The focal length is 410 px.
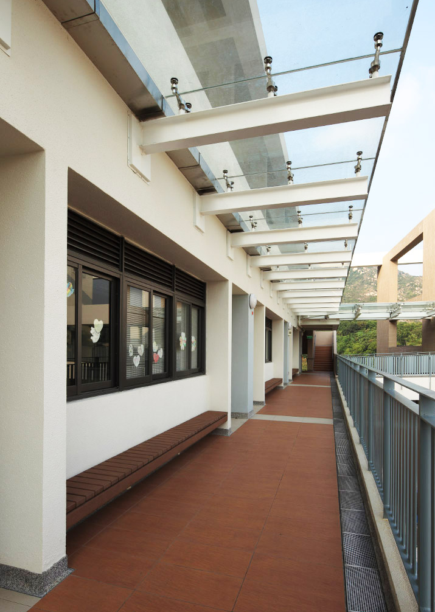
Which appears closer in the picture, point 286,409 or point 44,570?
point 44,570

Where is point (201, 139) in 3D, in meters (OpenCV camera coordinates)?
(-0.13, -1.34, 3.27)

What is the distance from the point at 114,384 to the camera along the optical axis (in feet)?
13.3

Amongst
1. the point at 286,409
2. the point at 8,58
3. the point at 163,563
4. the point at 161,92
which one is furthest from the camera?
the point at 286,409

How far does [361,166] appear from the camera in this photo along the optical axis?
4.37 meters

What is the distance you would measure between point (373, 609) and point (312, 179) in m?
3.90

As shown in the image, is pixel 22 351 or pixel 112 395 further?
pixel 112 395

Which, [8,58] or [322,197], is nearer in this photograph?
[8,58]

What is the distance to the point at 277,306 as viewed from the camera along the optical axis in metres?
11.9

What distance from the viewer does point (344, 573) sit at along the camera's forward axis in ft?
8.37

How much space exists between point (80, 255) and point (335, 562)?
9.65 feet

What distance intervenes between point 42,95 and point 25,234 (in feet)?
2.59

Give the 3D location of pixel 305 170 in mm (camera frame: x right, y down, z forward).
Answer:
(952, -1471, 4413)

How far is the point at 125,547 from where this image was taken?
2.85m

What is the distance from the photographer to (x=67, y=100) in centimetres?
254

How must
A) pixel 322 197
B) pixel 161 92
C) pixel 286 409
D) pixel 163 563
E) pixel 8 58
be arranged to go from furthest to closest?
pixel 286 409 > pixel 322 197 > pixel 161 92 > pixel 163 563 > pixel 8 58

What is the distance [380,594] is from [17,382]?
2.34 metres

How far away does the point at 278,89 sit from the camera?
3141mm

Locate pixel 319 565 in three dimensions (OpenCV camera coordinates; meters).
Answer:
(0.65, 1.65, 2.66)

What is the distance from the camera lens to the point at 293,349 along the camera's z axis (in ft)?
71.4

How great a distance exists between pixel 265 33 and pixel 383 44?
2.61ft

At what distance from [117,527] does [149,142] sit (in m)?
3.05

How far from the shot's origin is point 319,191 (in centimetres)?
455
